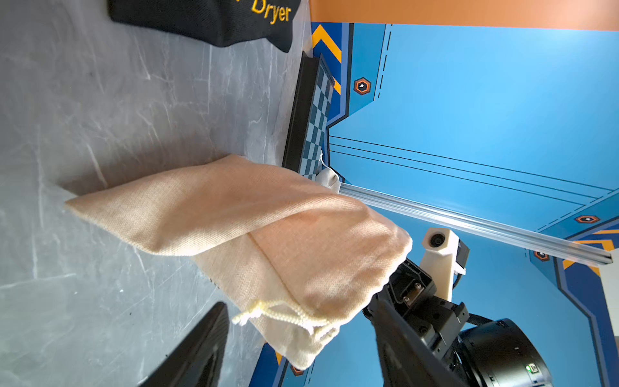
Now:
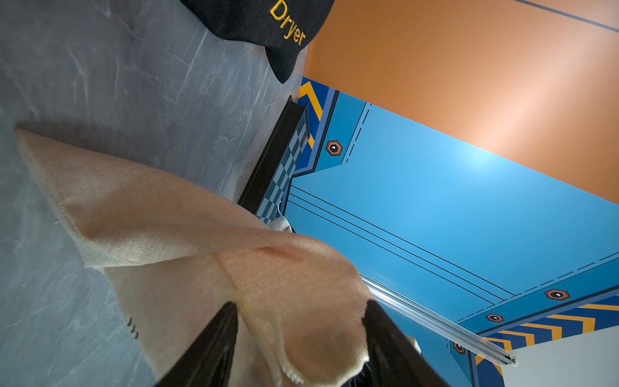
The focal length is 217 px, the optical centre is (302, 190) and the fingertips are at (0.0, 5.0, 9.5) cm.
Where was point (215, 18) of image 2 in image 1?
[213, 34]
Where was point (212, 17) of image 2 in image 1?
[211, 34]
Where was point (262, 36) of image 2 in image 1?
[253, 32]
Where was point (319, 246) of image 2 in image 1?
[337, 200]
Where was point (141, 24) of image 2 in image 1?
[168, 71]
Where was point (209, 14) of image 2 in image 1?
[208, 34]
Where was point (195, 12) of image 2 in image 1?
[198, 37]
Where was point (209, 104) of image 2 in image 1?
[232, 101]
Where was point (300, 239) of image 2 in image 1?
[319, 199]
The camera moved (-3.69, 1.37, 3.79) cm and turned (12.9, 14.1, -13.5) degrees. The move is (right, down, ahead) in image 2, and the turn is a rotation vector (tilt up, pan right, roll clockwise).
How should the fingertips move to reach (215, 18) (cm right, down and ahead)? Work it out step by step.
Match in image 1: (213, 34)
Lens distortion: small
With the camera's turn undone = (213, 34) rotated by (-12.9, -14.1, 13.5) degrees = (196, 65)
Parallax in y = 65 - 18 = 47 px
Pixels from centre = 65 - 190 = -125 px
Depth = (focal length · move down - pixels from centre · move ahead) / parallax = (217 · 1.37 - (-125) · 3.79) / 47 = (297.29 - (-473.75)) / 47 = 771.04 / 47 = 16.4 cm
Right of the camera ≈ -6.6 cm
Down from the camera ≈ -12.2 cm
From the fingertips = (right, down, depth) - fingertips = (-6.6, -12.2, 16.4) - (0.0, 5.0, 9.5) = (-6.6, -17.2, 6.9) cm
Between the fingers? no
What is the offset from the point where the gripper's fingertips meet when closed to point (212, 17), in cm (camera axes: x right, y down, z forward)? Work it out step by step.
Match in image 1: (211, 34)
Lens distortion: small
With the camera's turn undone = (211, 34) rotated by (-12.9, -14.1, 13.5) degrees = (194, 64)
Parallax in y = 64 - 17 = 47 px
Pixels from centre = 64 - 190 = -126 px
Depth = (focal length · move down - pixels from centre · move ahead) / parallax = (217 · 1.37 - (-126) · 3.79) / 47 = (297.29 - (-477.54)) / 47 = 774.83 / 47 = 16.5 cm
Right of the camera ≈ -6.9 cm
Down from the camera ≈ -12.3 cm
From the fingertips = (right, down, depth) - fingertips = (-6.9, -12.3, 16.5) - (0.0, 5.0, 9.5) = (-6.9, -17.3, 7.0) cm
Between the fingers? no
